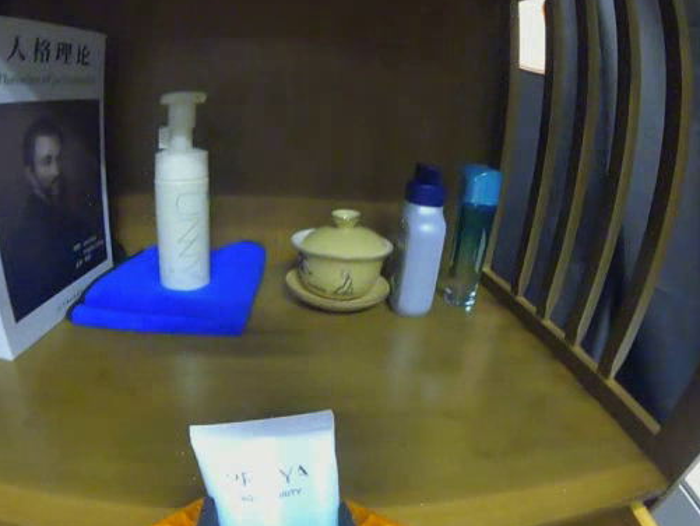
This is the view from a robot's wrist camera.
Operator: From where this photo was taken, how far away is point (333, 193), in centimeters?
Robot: Approx. 46.8 centimeters
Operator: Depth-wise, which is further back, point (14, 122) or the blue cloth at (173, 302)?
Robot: The blue cloth at (173, 302)
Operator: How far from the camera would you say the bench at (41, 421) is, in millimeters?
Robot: Approx. 196 millimeters
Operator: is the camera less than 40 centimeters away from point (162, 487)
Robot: Yep
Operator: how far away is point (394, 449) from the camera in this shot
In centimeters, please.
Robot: Approx. 22.2 centimeters
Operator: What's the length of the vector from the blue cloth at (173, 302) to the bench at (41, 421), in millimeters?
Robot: Approx. 146 millimeters
